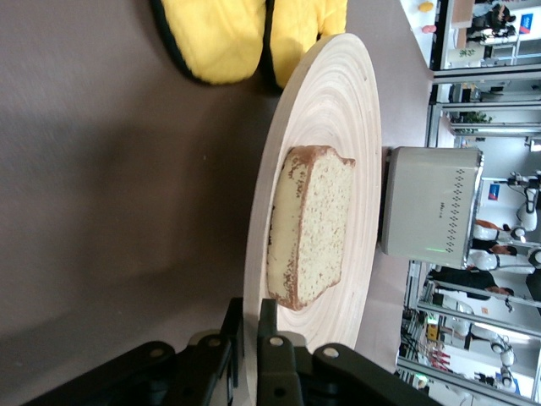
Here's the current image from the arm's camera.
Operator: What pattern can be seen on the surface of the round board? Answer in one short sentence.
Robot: It has curved wood grain lines.
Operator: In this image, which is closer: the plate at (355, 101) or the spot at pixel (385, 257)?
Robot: The plate at (355, 101) is in front.
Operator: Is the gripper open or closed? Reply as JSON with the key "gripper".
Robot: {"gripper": "open"}
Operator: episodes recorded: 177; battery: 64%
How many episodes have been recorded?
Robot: 177 episodes
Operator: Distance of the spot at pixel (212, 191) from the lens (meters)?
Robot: 0.223 m or so.
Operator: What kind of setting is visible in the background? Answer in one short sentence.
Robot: It looks like a bright indoor lab or workshop with robot arms and people.
